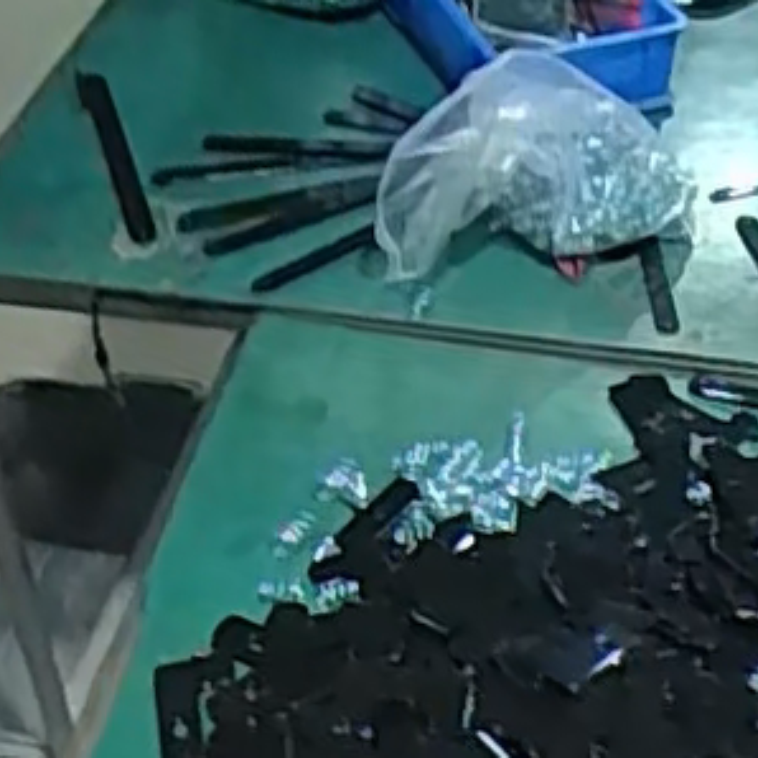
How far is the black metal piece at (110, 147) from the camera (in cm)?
105.6
